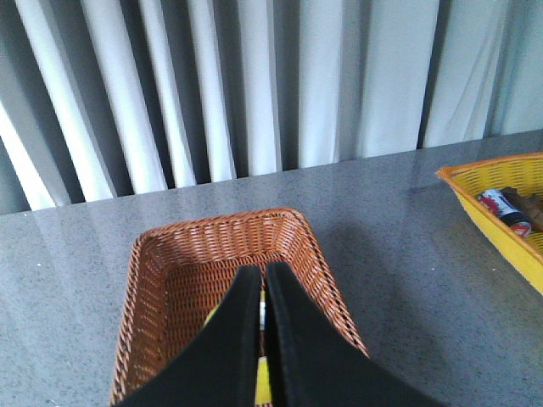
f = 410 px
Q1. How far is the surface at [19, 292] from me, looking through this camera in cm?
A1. 60.1

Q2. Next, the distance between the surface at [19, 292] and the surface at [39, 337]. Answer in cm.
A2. 10.5

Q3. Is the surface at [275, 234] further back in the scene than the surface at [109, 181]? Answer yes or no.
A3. no

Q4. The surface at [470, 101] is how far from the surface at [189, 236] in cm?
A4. 62.3

